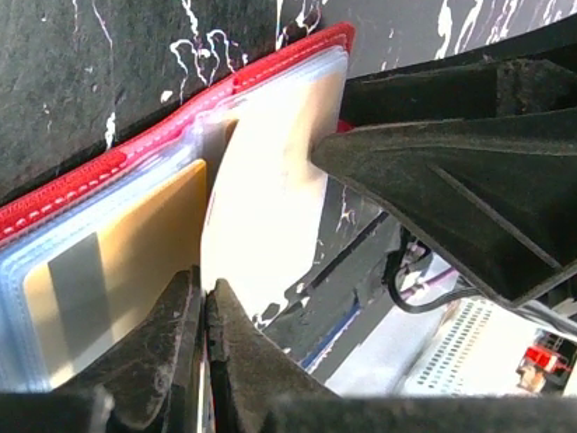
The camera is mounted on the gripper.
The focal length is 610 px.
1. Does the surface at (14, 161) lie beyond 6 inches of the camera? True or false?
False.
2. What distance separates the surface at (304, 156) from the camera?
20.2 centimeters, roughly.
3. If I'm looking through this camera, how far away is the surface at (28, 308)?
Around 11.3 centimeters.
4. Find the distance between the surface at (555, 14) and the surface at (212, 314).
Roughly 54.2 centimeters in a straight line.
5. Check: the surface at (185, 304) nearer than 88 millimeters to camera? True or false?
False.
